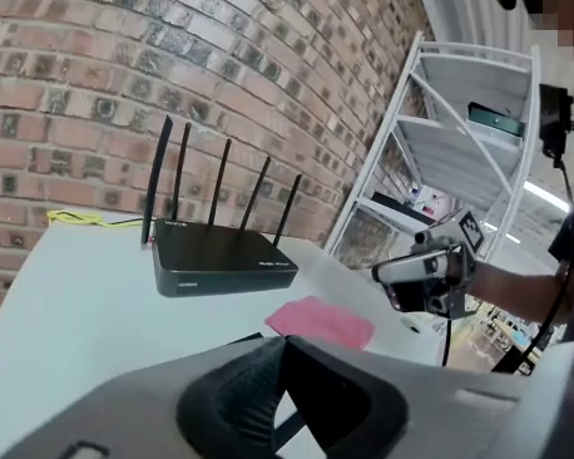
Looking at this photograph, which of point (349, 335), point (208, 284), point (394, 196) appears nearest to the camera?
point (208, 284)

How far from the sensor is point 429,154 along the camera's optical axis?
91.6 cm

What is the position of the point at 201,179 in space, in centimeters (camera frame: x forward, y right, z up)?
(45.8, -21.9, 12.9)

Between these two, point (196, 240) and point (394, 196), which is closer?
point (196, 240)

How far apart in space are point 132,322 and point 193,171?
0.378 metres

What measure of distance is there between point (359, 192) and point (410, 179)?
34.40 inches

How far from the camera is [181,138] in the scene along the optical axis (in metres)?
0.386

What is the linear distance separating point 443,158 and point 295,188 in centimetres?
97.5

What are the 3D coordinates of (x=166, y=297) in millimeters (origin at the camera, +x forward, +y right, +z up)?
(214, -160, -88)

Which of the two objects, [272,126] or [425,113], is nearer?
[272,126]

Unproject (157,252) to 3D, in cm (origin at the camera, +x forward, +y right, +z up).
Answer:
(23.1, -17.9, -3.0)

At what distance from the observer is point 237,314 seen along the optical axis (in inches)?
9.71

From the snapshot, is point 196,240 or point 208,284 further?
point 196,240

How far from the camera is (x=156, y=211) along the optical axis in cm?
41.5

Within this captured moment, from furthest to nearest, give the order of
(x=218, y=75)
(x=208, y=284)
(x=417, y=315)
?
(x=417, y=315)
(x=218, y=75)
(x=208, y=284)

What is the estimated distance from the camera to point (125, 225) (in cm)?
32.1

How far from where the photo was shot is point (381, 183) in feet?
3.459

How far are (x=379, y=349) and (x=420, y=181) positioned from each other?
1539 millimetres

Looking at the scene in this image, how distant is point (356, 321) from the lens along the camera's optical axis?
34.1 cm

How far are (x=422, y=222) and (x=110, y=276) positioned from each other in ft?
2.972

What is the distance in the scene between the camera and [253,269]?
0.298m

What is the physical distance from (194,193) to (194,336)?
0.379 metres

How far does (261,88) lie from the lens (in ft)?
1.454
